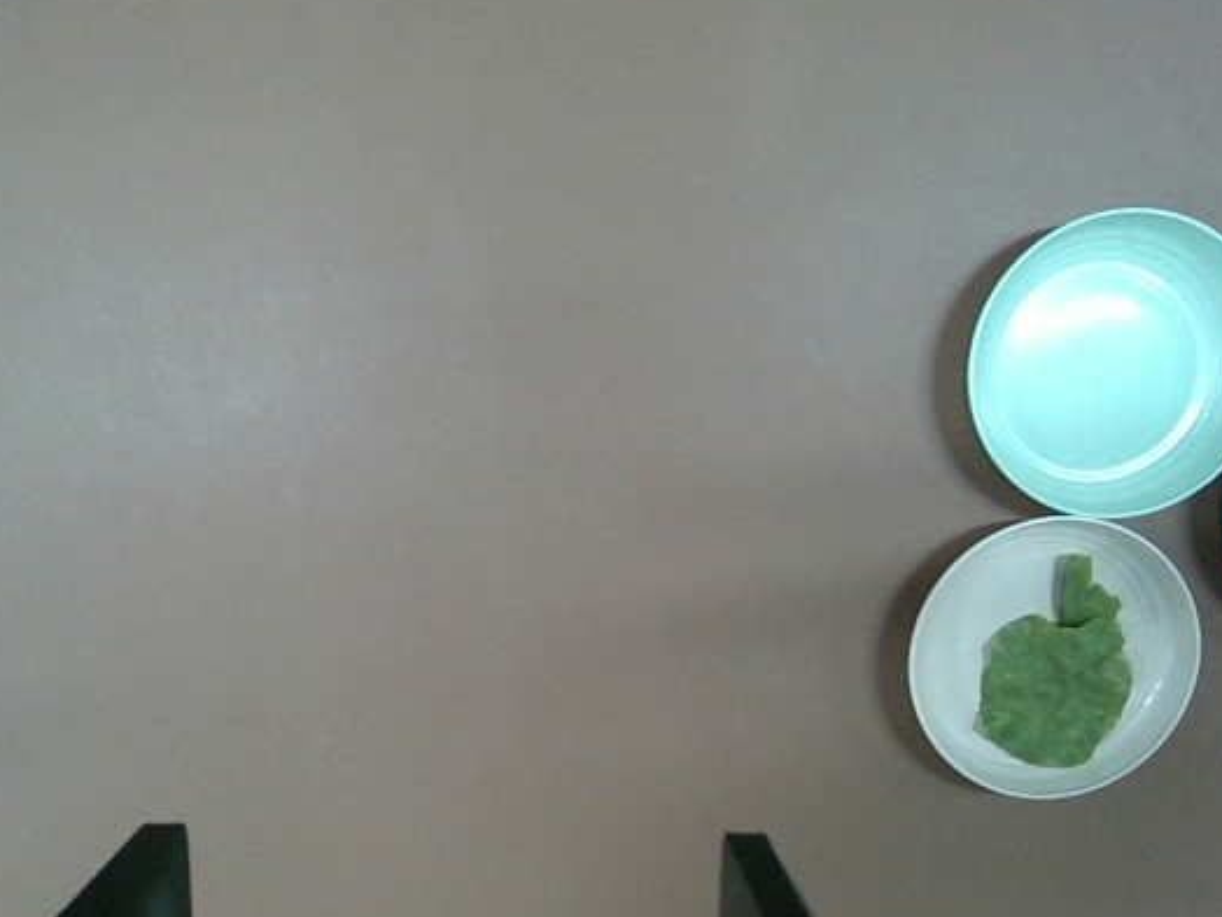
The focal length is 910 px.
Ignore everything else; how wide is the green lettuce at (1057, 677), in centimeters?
12.8
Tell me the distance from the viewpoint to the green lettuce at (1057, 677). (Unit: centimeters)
62.4
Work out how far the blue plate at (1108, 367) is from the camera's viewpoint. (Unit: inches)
23.5
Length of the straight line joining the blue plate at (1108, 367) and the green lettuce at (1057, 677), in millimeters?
213
